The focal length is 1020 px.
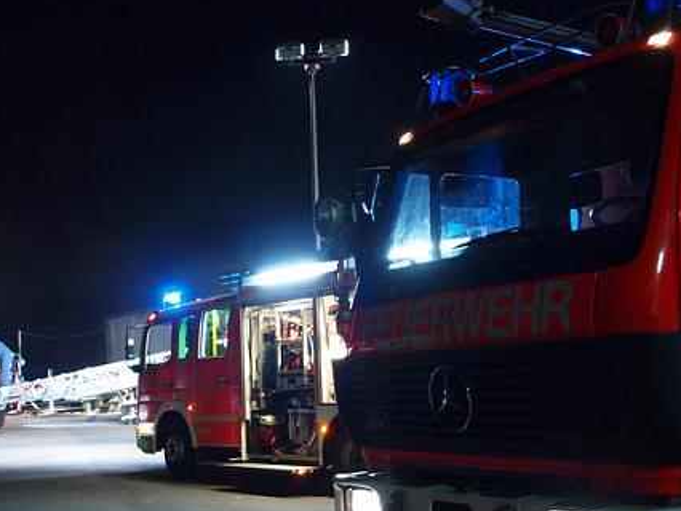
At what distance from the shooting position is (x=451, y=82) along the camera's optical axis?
574cm

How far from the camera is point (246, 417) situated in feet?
43.9

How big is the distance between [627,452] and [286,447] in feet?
31.3

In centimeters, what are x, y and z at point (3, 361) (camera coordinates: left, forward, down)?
(1266, 3773, 399)

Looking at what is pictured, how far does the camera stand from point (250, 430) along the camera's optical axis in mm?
13389

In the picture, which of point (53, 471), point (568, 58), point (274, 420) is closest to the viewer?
point (568, 58)

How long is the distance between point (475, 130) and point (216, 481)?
1069cm

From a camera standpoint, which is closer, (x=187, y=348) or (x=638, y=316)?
(x=638, y=316)

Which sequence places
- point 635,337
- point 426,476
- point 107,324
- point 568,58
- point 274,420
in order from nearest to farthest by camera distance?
point 635,337 < point 426,476 < point 568,58 < point 274,420 < point 107,324

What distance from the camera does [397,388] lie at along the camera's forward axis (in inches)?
206

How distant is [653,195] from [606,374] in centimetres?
74

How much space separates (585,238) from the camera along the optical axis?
4360 mm

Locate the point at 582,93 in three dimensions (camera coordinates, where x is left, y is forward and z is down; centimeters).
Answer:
(-109, 473, -73)

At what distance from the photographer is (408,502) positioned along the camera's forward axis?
16.4 ft

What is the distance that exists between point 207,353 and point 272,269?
1.92 metres

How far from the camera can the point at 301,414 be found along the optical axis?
13135 millimetres

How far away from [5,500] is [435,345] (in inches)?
383

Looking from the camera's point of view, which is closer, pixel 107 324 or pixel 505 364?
pixel 505 364

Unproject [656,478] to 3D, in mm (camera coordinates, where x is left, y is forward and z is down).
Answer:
(-1226, 3995, 869)

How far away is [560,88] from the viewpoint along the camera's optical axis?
485 centimetres

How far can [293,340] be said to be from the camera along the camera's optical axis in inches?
536

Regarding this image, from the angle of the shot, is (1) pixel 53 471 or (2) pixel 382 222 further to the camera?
(1) pixel 53 471

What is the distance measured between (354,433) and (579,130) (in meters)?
2.13
